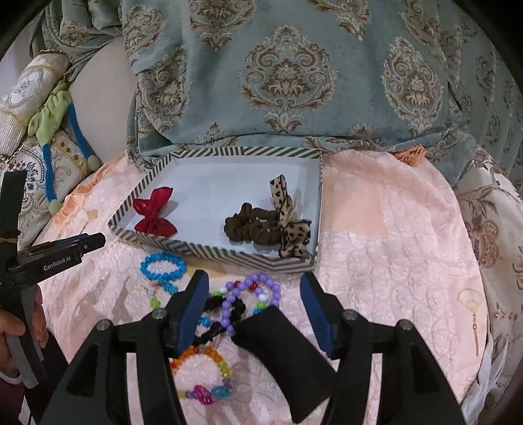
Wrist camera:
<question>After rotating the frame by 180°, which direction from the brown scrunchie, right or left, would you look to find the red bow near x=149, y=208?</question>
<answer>Right.</answer>
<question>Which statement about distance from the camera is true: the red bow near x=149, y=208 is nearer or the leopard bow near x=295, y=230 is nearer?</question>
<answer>The leopard bow is nearer.</answer>
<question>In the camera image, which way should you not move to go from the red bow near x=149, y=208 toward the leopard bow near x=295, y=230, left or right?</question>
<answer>Left.</answer>
